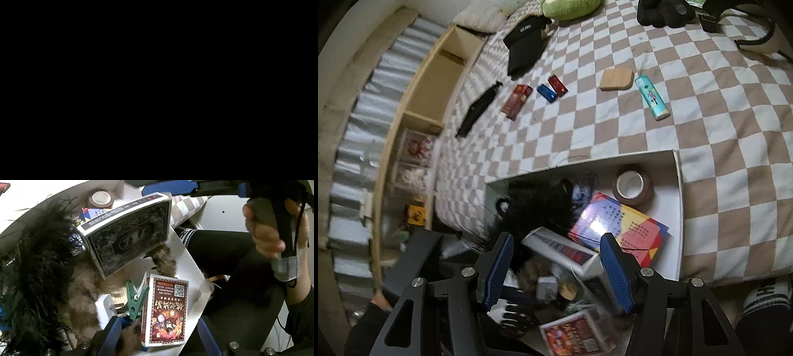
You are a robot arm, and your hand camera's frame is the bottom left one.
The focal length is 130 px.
The estimate for the length of the red card box at x=165, y=312 is 86 mm.
Relative to the camera, the red card box at x=165, y=312 sits at a depth of 158 mm.
